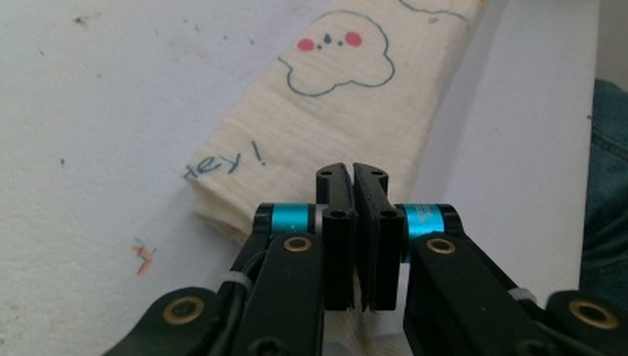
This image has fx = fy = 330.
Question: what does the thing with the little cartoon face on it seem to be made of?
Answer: it looks like a soft woven fabric, maybe cotton.

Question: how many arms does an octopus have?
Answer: eight arms

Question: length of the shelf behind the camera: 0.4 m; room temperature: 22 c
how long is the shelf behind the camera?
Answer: the shelf behind the camera is 0.4 m long.

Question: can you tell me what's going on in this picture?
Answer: a black gripper with shiny blue parts is over a folded cream cloth with cute doodles on it, lying on a white surface, with a bit of blue denim off to the right.

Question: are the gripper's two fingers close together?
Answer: yes, they're close together

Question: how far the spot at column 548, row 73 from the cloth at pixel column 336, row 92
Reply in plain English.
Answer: Between the spot at column 548, row 73 and the cloth at pixel column 336, row 92, the distance is 14.2 centimeters.

